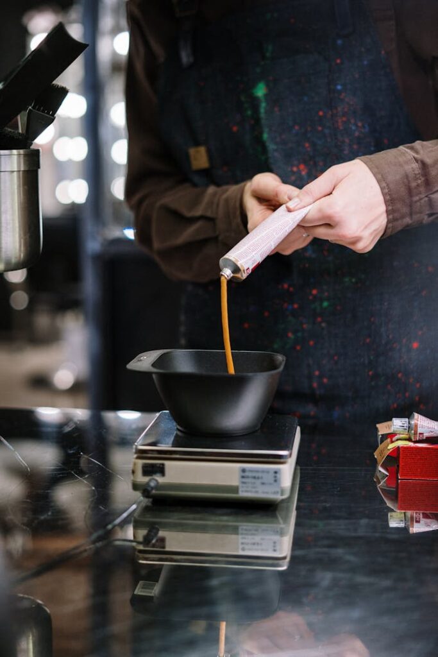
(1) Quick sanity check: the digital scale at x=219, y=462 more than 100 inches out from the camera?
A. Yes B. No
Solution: B.
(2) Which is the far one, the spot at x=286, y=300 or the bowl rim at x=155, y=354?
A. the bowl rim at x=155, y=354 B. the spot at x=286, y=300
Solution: B.
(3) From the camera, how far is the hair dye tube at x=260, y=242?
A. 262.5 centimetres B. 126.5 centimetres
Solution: B.
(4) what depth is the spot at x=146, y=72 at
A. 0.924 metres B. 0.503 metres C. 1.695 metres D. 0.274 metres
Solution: C.
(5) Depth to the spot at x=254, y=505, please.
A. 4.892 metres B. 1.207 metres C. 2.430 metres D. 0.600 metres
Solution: B.
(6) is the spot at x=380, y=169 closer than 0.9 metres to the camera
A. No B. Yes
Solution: A.
